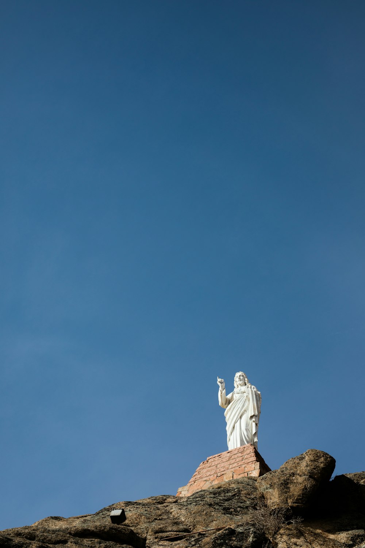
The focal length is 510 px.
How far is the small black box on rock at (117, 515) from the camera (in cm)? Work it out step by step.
Edges: (109, 516), (126, 516)
Actual size ~ 31.2 cm
Apparent size = 126 - 109 = 17 px
Distance from the camera = focal length * actual size / apparent size = 510 * 31.2 / 17 = 936.0 cm
